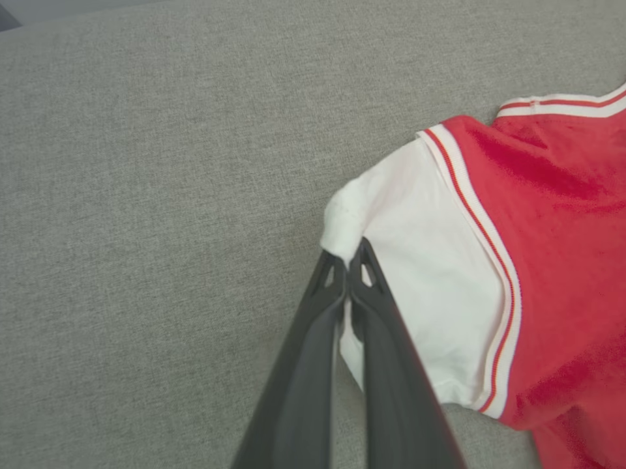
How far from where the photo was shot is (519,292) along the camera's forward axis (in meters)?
0.17

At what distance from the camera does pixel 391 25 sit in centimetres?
21.6

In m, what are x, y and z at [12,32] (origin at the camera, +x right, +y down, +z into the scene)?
(-0.215, -0.145, 0.224)

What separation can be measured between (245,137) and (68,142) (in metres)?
0.10

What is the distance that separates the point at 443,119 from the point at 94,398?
250mm

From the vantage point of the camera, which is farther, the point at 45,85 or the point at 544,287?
the point at 45,85

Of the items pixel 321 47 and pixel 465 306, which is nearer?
pixel 465 306

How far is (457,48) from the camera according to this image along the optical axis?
0.695 feet

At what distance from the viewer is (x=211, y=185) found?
0.18 m

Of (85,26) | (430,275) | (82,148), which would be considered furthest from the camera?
(85,26)

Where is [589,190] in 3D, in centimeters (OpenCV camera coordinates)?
(17.2, -2.7, 18.2)

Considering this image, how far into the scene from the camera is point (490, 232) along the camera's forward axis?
0.562 feet

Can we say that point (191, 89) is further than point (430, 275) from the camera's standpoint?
Yes

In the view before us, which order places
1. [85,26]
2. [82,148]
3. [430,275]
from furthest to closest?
1. [85,26]
2. [82,148]
3. [430,275]

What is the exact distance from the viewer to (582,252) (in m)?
0.18

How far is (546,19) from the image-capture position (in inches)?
8.83

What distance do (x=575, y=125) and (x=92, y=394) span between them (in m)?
0.32

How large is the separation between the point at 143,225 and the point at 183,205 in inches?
0.92

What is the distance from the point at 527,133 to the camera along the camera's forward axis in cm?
18.6

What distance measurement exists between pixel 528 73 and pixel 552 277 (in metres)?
0.14

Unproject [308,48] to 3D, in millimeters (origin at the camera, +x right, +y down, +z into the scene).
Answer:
(-3, -125, 209)

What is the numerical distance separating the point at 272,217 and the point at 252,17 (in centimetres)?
14.7

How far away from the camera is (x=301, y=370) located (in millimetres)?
63
